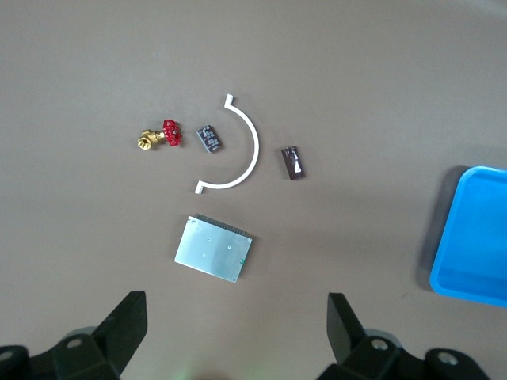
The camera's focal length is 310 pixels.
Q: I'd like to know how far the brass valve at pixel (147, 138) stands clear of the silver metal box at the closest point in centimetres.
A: 14.8 cm
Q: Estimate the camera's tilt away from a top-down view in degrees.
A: 9°
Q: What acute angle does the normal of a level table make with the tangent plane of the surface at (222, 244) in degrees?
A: 89°
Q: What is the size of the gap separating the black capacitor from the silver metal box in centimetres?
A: 13.4 cm
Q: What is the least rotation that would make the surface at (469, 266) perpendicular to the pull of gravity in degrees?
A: 1°
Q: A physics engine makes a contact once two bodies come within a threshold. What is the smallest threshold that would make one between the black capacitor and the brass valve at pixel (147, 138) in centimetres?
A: 22.3 cm
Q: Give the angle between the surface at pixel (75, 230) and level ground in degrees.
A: 0°
